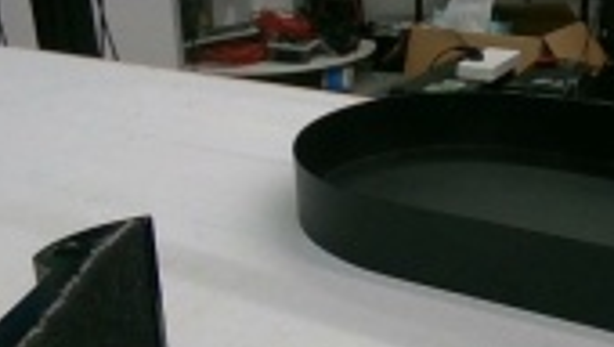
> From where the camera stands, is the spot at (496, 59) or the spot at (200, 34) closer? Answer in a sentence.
The spot at (496, 59) is closer.
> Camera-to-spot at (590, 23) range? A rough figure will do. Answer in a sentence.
I'd estimate 290 cm.
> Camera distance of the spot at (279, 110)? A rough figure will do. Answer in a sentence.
I'd say 50 cm.
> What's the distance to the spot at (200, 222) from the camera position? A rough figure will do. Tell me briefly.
About 34 cm.
